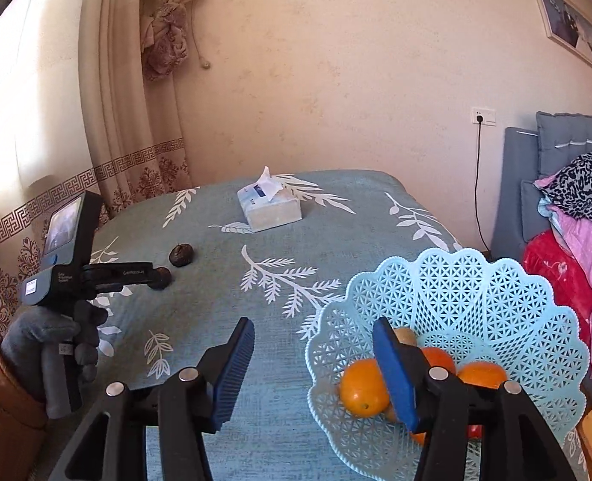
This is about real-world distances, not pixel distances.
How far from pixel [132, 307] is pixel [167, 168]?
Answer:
1.000 m
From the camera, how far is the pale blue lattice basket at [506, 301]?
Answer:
0.179 m
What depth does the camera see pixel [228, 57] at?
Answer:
0.983 m
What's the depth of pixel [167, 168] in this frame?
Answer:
1.121 m
